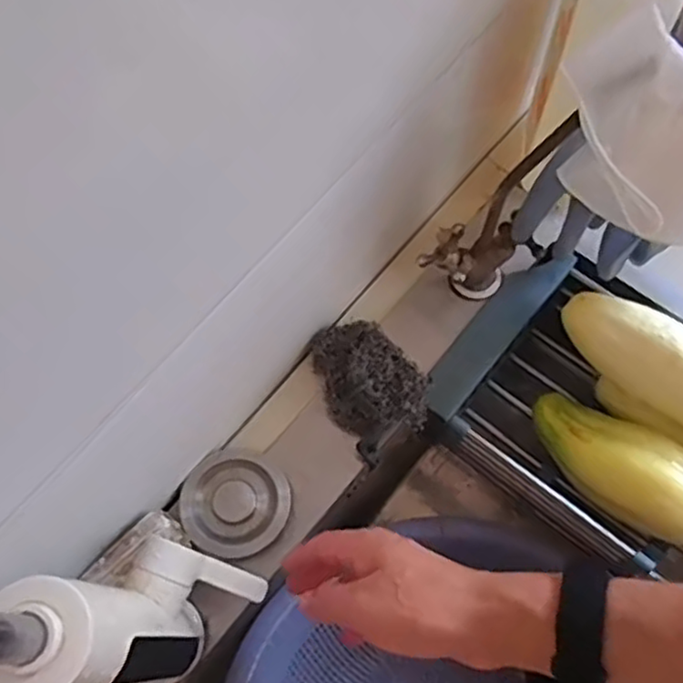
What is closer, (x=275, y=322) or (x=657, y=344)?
(x=657, y=344)

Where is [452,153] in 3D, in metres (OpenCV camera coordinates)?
(0.095, -0.159, 0.604)

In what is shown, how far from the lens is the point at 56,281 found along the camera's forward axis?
65.4 cm

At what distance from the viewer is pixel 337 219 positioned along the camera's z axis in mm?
647

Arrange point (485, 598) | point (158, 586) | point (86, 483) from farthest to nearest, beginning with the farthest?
point (86, 483) → point (158, 586) → point (485, 598)

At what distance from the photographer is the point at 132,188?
0.66 m

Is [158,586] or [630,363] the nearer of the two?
[158,586]

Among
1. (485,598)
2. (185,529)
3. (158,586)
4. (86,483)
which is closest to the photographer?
(485,598)

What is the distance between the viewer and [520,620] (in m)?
0.35

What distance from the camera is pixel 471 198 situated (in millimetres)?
643

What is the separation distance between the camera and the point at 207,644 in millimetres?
500

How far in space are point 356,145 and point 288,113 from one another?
2.66 inches

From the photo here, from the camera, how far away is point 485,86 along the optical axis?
0.58 metres

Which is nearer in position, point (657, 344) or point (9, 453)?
point (657, 344)

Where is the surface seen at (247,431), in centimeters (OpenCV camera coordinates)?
(-7.5, 7.3, 55.9)

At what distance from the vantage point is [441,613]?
1.199ft

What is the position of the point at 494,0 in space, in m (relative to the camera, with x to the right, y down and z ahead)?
(0.115, -0.254, 0.538)

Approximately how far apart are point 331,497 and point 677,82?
36.6cm

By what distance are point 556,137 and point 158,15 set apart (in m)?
0.37

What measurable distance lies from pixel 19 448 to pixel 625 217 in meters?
0.53

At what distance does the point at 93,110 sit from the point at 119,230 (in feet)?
0.35

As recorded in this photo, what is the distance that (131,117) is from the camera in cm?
65.0
